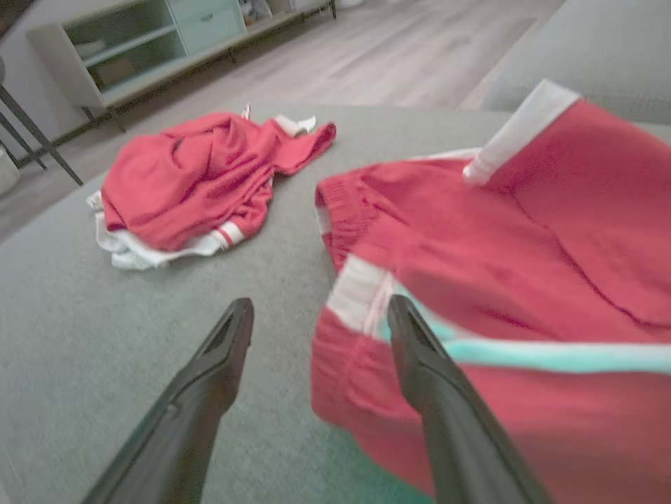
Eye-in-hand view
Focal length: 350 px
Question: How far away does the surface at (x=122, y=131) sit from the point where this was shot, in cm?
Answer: 174.8 centimeters, roughly.

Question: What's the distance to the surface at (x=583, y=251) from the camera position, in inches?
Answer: It's roughly 6.9 inches from the lens.

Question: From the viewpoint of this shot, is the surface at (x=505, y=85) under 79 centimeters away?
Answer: yep

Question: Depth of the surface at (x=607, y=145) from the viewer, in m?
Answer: Approximately 0.173 meters.

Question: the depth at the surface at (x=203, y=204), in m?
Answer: Around 0.256 meters.

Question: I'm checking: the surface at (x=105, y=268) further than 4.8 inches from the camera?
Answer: yep

